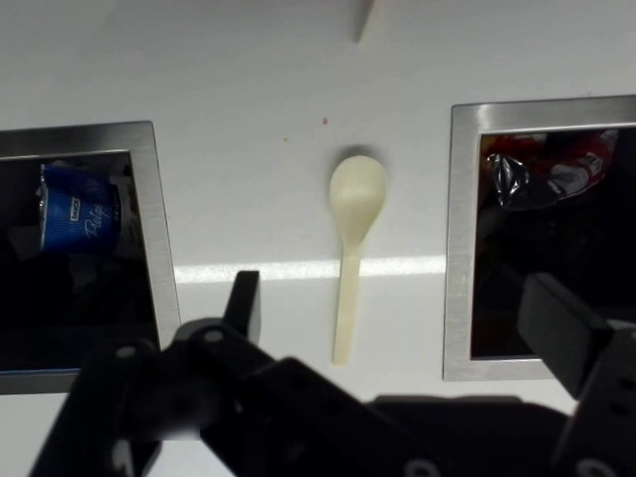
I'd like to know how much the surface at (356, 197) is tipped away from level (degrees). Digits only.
9
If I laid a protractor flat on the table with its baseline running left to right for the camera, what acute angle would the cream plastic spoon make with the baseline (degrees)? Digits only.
90
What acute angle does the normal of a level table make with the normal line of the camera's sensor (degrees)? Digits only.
16
